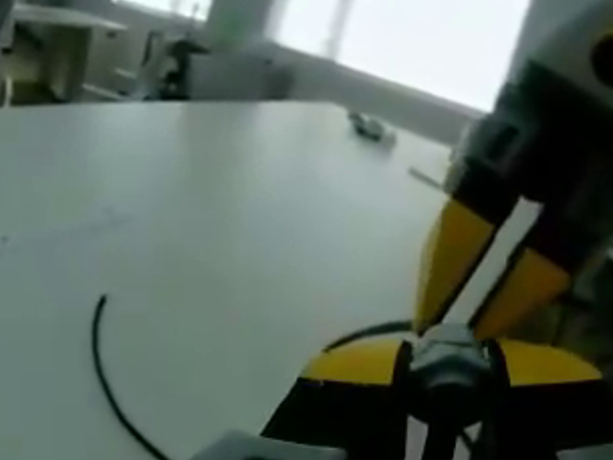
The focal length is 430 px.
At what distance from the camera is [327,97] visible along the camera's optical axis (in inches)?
104.82

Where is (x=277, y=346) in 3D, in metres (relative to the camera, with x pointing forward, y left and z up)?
(0.493, 0.040, -0.135)

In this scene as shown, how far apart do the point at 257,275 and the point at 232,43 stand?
2.720m

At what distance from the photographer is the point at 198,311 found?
0.514 meters

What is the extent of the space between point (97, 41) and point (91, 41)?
0.057m

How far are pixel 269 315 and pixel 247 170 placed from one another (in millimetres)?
526

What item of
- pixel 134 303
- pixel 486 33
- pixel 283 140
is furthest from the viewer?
pixel 486 33

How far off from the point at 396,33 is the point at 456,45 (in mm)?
383

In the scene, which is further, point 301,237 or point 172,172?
point 172,172

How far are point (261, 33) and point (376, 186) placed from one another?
6.948ft

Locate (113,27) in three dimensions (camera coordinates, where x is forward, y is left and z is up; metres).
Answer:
(2.831, 1.613, 1.405)

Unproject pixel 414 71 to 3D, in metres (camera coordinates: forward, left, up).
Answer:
(2.312, -0.608, 0.923)

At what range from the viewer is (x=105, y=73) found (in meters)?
2.954

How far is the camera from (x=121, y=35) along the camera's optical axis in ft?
9.554

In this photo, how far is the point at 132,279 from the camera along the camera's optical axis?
53.0 cm

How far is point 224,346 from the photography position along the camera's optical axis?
1.547 ft

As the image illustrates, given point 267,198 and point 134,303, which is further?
point 267,198

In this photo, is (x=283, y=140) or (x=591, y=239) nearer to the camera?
(x=591, y=239)

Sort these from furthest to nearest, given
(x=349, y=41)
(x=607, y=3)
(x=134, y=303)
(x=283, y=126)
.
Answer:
(x=349, y=41), (x=283, y=126), (x=134, y=303), (x=607, y=3)

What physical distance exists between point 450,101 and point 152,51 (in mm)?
2105

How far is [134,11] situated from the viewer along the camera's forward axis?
3463mm

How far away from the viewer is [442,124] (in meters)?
2.303

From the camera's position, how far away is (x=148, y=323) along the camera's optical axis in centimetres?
46.8
